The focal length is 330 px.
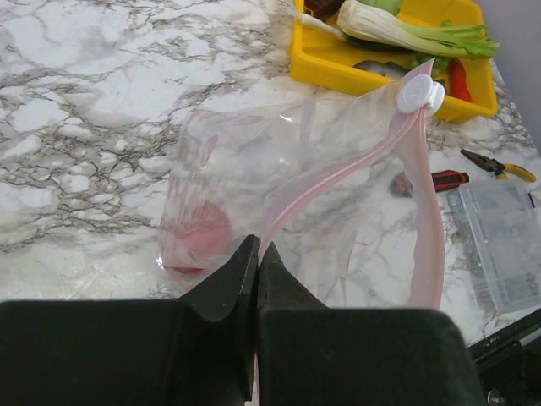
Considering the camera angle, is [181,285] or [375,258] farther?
[375,258]

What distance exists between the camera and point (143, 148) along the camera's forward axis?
0.419 metres

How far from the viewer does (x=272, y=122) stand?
491mm

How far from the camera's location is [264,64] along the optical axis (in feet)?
1.681

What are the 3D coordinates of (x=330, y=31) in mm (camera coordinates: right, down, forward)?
(88, -270, 506)

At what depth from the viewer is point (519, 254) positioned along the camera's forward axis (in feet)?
1.709

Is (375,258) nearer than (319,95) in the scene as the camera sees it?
Yes

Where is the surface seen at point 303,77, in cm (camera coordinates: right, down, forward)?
(4.8, -20.0, 50.9)

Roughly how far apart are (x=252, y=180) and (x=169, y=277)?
0.536ft

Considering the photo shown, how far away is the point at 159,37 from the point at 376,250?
17.27 inches

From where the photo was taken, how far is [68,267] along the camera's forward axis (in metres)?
0.359

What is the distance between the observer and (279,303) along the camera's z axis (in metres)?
0.078

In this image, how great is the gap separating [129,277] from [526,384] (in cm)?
57.9

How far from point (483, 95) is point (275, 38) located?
0.375 metres

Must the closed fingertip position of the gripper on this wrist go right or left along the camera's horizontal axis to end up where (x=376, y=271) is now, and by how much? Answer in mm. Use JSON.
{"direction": "right", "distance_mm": 154}

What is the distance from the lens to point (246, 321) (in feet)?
0.131

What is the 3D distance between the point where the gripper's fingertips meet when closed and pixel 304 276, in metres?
0.306

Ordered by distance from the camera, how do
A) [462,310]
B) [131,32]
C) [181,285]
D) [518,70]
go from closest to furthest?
1. [181,285]
2. [131,32]
3. [462,310]
4. [518,70]

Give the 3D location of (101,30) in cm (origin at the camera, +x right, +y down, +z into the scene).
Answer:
(-23.4, -24.0, 44.6)

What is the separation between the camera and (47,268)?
353 mm

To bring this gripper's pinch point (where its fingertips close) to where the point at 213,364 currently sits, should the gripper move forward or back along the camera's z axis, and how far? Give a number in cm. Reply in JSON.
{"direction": "back", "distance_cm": 9.4}

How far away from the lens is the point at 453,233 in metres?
0.535

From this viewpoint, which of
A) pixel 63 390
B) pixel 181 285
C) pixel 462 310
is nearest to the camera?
pixel 63 390

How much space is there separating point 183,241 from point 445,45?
546 millimetres

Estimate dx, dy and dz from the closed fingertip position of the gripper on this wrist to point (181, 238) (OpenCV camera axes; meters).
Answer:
(-0.103, 0.018, 0.246)

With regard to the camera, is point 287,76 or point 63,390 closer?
point 63,390

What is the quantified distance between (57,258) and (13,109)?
187 mm
